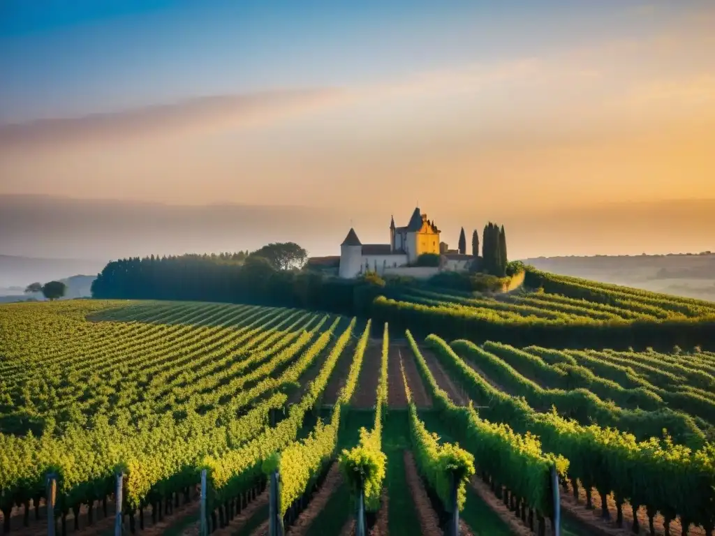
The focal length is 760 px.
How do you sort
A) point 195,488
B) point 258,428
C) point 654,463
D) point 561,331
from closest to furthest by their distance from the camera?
point 654,463 < point 195,488 < point 258,428 < point 561,331

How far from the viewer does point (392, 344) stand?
66.1 metres

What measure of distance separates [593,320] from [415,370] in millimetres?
17416

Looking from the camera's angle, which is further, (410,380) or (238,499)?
(410,380)

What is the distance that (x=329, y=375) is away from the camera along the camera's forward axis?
44.8 metres

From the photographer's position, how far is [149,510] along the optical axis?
21938 mm

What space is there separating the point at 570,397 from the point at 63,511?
2109 centimetres

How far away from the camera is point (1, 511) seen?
21.7 metres

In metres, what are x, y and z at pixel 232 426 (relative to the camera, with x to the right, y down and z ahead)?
(-4.75, 5.99, 28.88)

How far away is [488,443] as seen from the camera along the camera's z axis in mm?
23094

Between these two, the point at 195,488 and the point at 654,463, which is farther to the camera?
the point at 195,488

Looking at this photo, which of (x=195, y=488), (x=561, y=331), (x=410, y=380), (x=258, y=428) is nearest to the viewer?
(x=195, y=488)

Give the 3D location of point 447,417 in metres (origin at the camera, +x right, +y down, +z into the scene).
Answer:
(3.81, 6.30, 32.09)

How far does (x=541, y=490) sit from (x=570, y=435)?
4.87 metres

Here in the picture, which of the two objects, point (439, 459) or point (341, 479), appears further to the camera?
point (341, 479)

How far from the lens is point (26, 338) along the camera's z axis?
184 feet

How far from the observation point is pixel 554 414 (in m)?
28.6

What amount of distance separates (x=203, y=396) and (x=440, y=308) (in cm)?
3432

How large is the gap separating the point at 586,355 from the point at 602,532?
33.0 meters

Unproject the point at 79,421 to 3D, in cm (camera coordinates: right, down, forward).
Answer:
(-1139, 629, 3128)

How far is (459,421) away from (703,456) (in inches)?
485

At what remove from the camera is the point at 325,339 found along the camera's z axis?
5991cm

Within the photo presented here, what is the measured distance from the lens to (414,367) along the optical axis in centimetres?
5266
